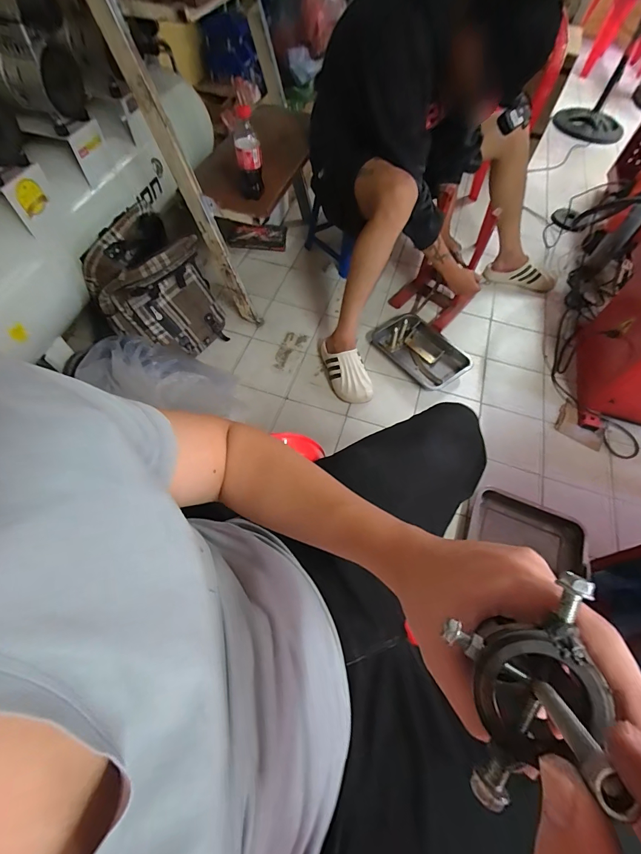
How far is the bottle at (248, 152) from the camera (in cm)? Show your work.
Endpoints: (239, 104), (257, 199)
Real span ≈ 24.2 cm
Span in the image = √((257 - 239)² + (199 - 104)²) = 97 px
Focal length ≈ 380 px
Depth = focal length × real span / span in the image = 380 × 24.2 / 97 = 94.8 cm
